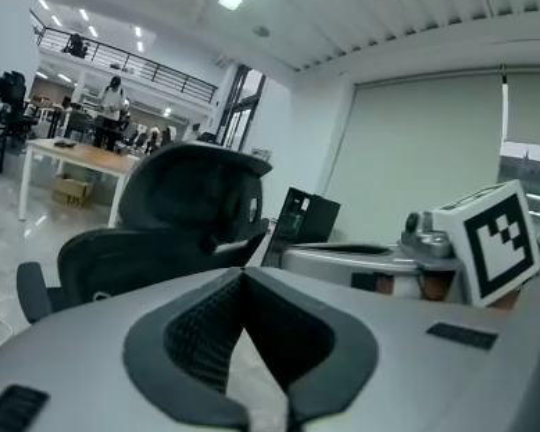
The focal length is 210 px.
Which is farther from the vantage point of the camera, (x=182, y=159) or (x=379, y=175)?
(x=379, y=175)

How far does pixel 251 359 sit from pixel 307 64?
11.449 ft

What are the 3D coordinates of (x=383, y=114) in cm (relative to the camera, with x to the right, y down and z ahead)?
(132.4, -107.4, 207.7)

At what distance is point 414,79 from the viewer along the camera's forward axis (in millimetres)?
1756

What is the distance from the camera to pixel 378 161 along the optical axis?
214.0cm

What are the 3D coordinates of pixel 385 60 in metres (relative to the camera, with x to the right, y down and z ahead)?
(1.288, -1.548, 1.719)

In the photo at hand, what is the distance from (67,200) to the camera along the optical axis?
5.867 feet

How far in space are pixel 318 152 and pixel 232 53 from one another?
1.850 metres

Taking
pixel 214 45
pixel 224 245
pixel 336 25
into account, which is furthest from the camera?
pixel 214 45

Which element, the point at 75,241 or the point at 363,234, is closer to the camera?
the point at 75,241

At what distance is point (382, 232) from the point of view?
6.784 ft

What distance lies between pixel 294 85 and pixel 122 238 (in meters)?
3.523

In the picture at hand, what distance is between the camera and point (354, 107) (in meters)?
2.373

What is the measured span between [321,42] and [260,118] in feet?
6.482

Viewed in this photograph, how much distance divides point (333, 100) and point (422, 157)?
132.0 centimetres

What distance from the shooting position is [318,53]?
7.398 feet

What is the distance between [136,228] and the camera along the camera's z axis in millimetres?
273

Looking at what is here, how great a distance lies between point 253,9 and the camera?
160.6 centimetres

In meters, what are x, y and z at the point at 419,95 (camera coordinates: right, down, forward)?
(1.608, -1.146, 1.741)

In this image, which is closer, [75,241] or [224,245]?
[75,241]

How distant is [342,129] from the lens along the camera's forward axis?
2.490 m

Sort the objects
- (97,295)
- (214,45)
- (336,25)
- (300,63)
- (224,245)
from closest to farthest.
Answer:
(97,295), (224,245), (336,25), (214,45), (300,63)

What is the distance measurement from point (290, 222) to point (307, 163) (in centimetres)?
106.5
